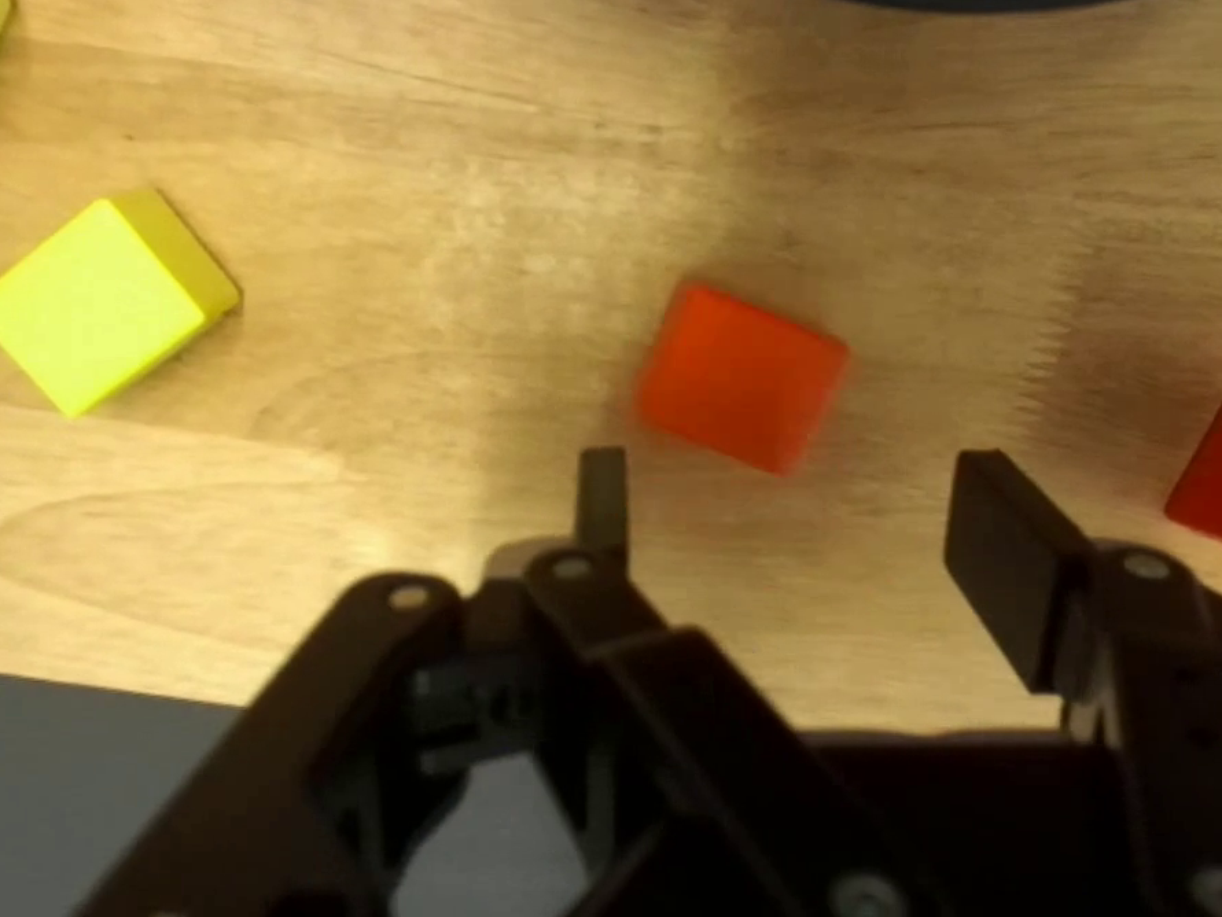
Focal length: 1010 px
- For someone opposite the camera, to bring the red block at column 739, row 379 closer to the yellow-green block at column 117, row 290, should I say move it to your left or right?
- Right.
- Sweeping across the image from its right edge, which of the red block at column 739, row 379 or the yellow-green block at column 117, row 290 would the gripper draw level with first?
- The red block.
